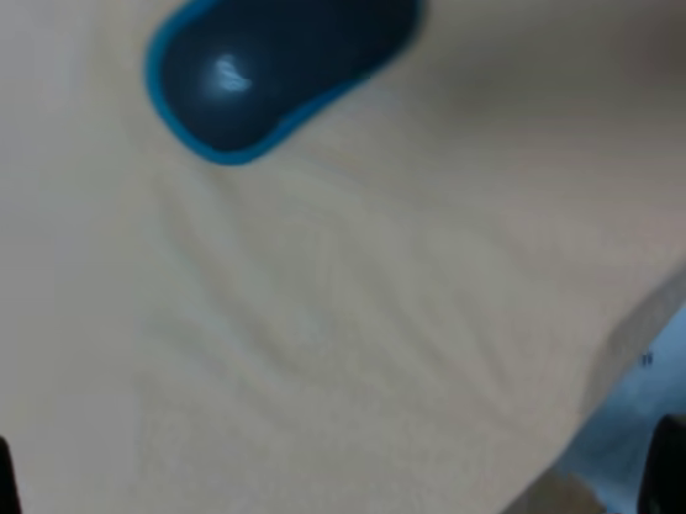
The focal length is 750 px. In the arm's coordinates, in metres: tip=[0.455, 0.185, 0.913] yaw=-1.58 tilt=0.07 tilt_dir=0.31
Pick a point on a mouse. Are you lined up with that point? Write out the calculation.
Mouse: at (239, 70)
Spot straight below the gripper: (313, 226)
Error right in the image: about -0.024 m
Error up in the image: about 0.059 m
Image right, in the arm's axes = (cos(yaw), sin(yaw)) = (cos(-1.58), sin(-1.58)) = (-0.009, -1.000)
Image up, in the arm's axes = (-sin(yaw), cos(yaw)) = (1.000, -0.009)
Move = error right * image right + error up * image up = -0.024 * (-0.009, -1.000) + 0.059 * (1.000, -0.009) = (0.059, 0.023) m
New position = tip + move = (0.455, 0.185) + (0.059, 0.023) = (0.514, 0.208) m
Distance to move = sqrt(0.059^2 + 0.023^2) = 0.063 m
Lined up (within 0.02 m)? 0.063 >= 0.02, so no
